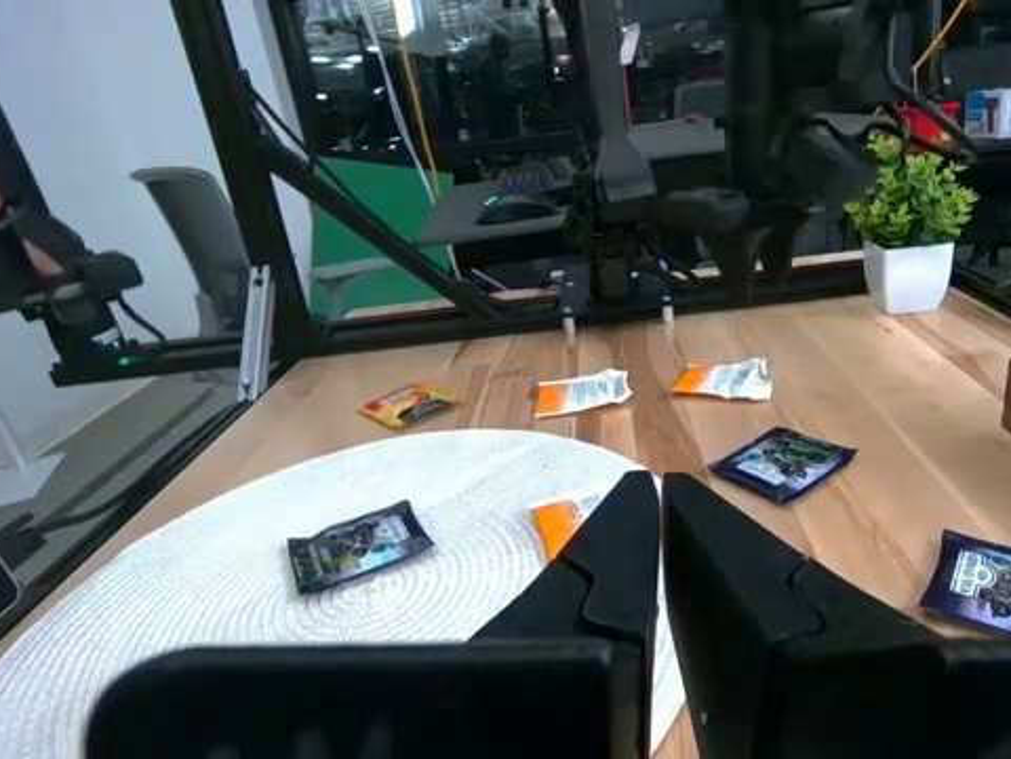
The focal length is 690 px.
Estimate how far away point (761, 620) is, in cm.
6.1
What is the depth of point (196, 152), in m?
2.821
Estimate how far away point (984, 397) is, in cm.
49.5
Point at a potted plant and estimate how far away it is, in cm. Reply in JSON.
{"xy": [910, 213], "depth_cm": 62.7}
